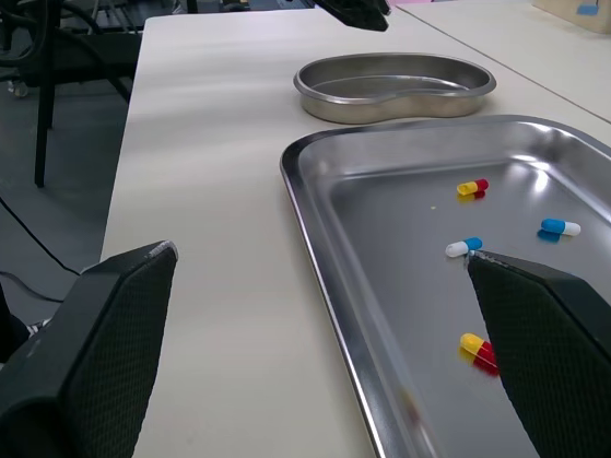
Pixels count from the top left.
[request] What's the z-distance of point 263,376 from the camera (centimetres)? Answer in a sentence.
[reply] The distance from the camera to point 263,376 is 16.8 centimetres.
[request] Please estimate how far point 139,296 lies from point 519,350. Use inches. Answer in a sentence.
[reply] The Euclidean distance from point 139,296 to point 519,350 measures 2.9 inches.
